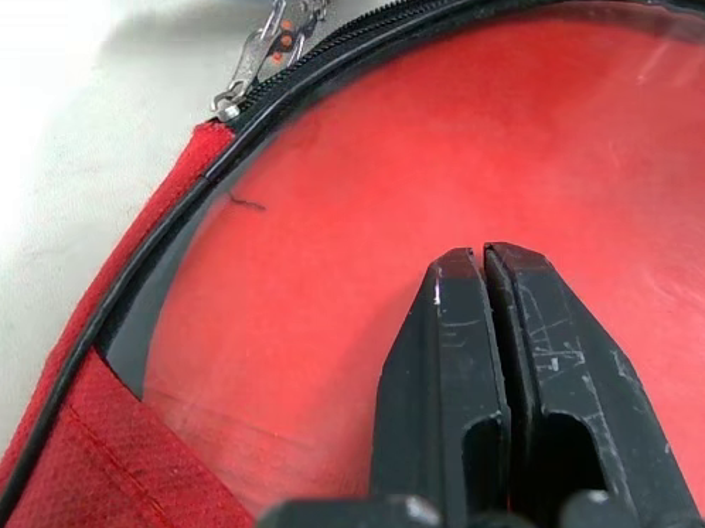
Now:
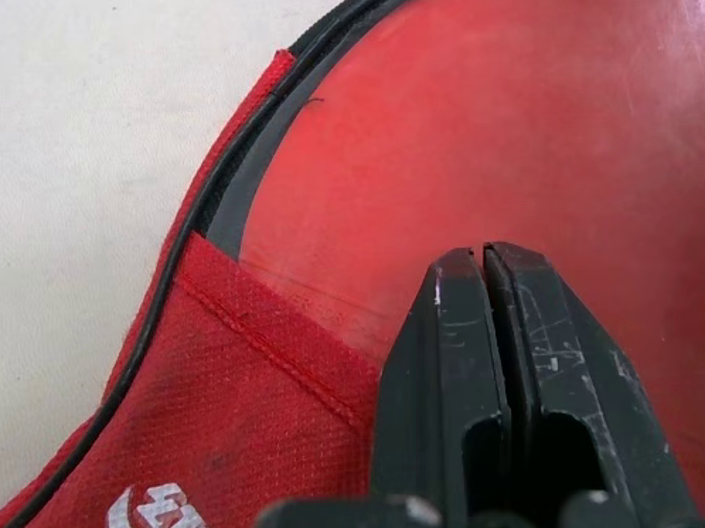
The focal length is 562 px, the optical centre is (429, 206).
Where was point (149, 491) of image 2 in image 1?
out of view
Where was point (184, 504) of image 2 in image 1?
out of view
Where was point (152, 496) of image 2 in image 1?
out of view
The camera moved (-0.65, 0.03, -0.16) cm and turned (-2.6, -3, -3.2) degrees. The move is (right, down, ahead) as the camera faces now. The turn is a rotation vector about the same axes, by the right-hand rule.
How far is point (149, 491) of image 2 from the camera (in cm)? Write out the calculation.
In image 1: out of view, so can't triangulate
Depth ≈ 9.1 cm
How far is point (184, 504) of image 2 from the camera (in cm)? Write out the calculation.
In image 1: out of view, so can't triangulate
Depth ≈ 9.0 cm
